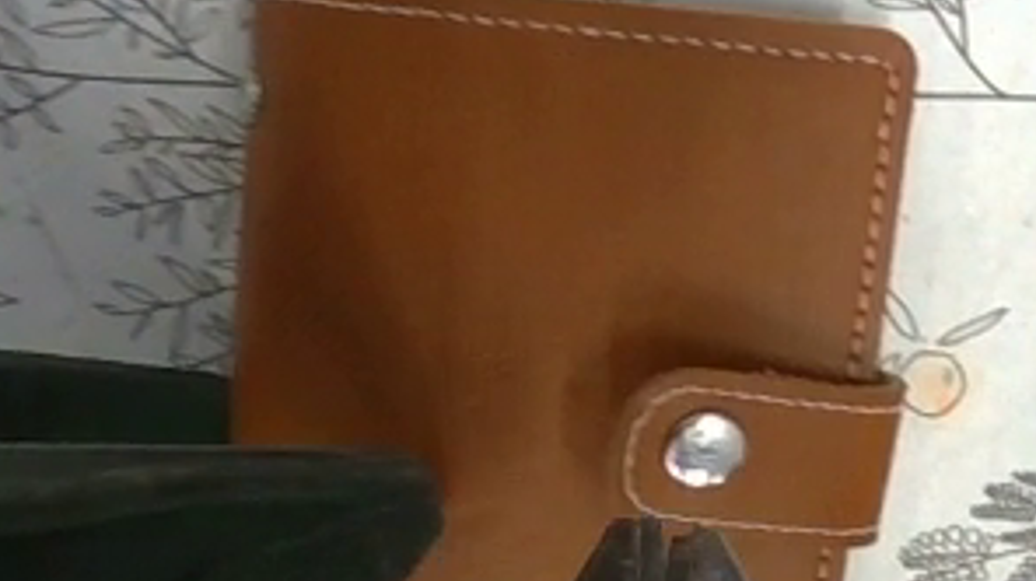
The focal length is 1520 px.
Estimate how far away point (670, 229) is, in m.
0.18
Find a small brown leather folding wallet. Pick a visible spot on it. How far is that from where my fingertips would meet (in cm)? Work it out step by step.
Where the fingertips would meet: pixel (667, 564), depth ≈ 14.9 cm
Small brown leather folding wallet: pixel (572, 187), depth ≈ 17.9 cm
Forward = object depth − fingertip depth = 17.9 − 14.9 = 3.0 cm
Right of the fingertips ≈ -1.1 cm
Down from the fingertips ≈ -4.1 cm
Distance = √(forward² + right² + down²) = √(3.0² + (-1.1)² + (-4.1)²) = 5.2 cm
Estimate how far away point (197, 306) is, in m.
0.20
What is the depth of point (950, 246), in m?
0.20
